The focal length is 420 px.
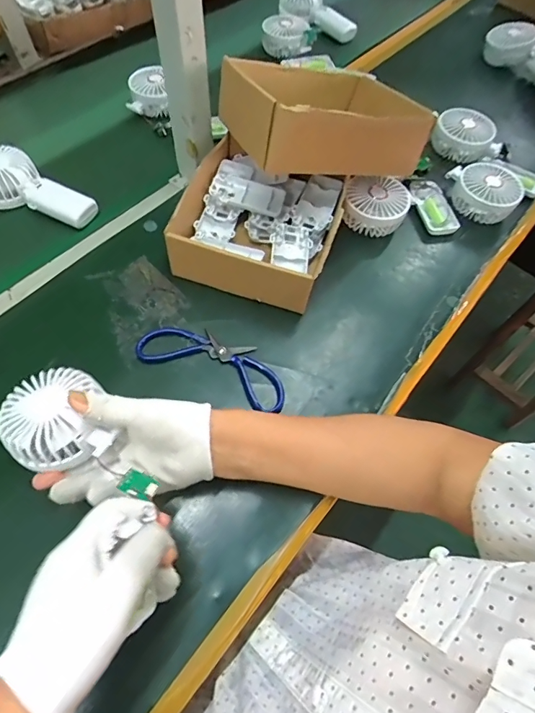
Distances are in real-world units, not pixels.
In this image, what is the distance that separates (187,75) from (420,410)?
3.357 feet

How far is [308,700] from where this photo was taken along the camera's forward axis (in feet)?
0.91

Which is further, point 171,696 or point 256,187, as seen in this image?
point 256,187

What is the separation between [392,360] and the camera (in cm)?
49.1

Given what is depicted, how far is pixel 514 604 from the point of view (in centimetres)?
21.7

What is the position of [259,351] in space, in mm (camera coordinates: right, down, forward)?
(-9, -5, 480)

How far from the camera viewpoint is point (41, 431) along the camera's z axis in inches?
13.54

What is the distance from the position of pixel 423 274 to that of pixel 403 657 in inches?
16.80

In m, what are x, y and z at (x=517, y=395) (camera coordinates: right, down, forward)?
(0.685, 0.108, 1.152)

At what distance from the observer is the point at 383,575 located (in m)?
0.33

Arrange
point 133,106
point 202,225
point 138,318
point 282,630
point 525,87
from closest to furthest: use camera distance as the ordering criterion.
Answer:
point 282,630, point 138,318, point 202,225, point 133,106, point 525,87

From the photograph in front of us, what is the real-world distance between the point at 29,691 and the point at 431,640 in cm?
22.1

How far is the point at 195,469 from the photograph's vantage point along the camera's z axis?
362 millimetres

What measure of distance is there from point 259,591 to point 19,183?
56.6cm

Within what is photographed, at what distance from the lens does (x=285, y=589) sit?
1.383ft

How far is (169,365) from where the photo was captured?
461 mm

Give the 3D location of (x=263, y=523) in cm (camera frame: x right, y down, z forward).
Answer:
(-0.4, 15.5, 39.1)

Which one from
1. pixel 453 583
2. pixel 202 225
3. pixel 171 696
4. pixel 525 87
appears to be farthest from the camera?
pixel 525 87

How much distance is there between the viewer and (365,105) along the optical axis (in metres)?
0.57

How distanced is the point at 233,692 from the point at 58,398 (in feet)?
0.95

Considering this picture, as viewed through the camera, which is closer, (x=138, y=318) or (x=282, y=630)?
(x=282, y=630)

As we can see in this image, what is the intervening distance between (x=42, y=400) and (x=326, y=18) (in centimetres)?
86.7

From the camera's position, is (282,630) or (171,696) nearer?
(171,696)
